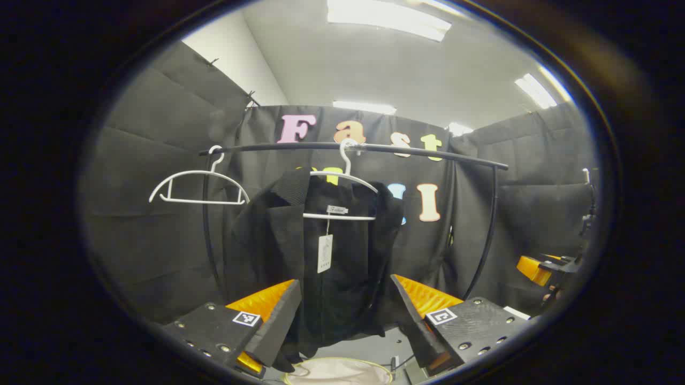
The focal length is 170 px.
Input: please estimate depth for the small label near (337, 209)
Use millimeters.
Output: 369 millimeters
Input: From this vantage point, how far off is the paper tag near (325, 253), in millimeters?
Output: 338 millimeters
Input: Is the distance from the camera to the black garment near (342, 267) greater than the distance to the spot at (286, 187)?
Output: yes
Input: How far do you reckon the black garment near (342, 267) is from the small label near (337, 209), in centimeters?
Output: 18.0 centimeters
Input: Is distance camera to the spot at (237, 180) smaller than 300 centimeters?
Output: yes
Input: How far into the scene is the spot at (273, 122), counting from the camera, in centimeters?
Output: 125.5 centimeters
